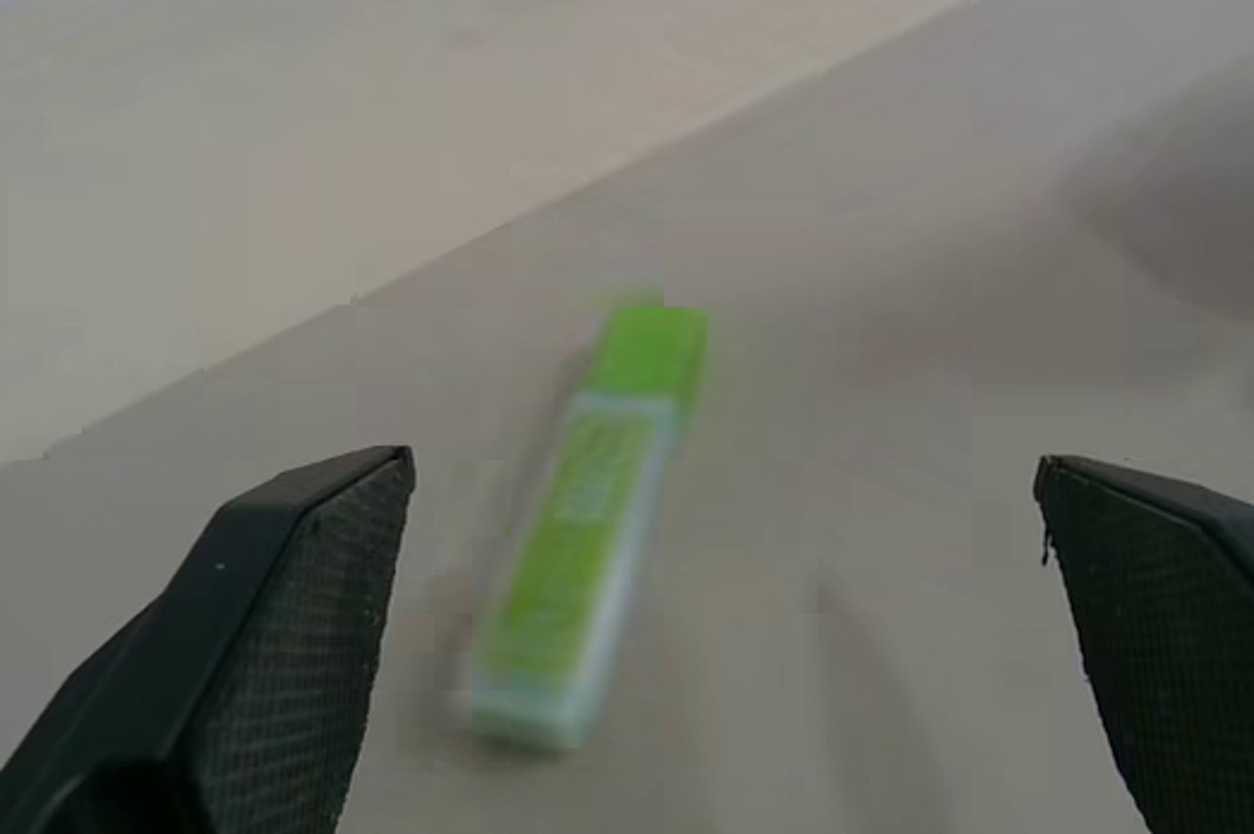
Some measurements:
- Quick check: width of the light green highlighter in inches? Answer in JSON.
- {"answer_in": 0.8}
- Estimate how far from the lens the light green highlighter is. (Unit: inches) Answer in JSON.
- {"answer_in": 6.1}
